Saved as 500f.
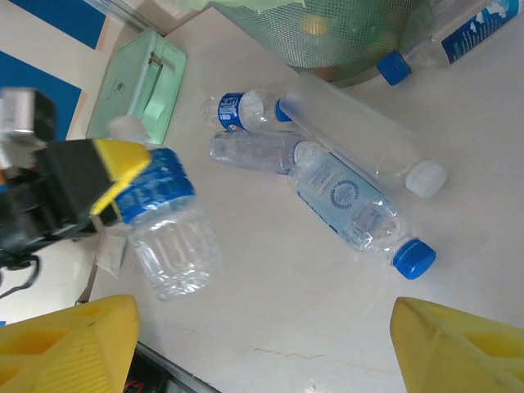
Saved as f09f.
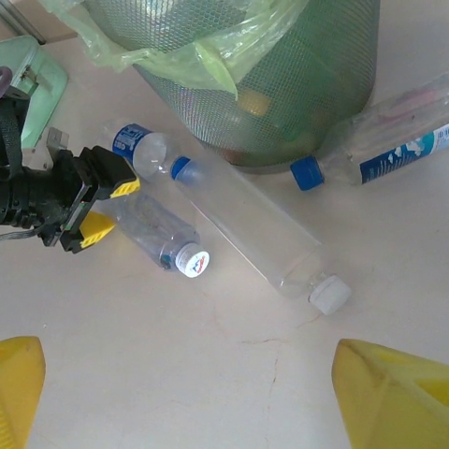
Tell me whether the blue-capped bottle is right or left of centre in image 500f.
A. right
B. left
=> A
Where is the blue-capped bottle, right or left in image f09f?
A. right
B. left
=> A
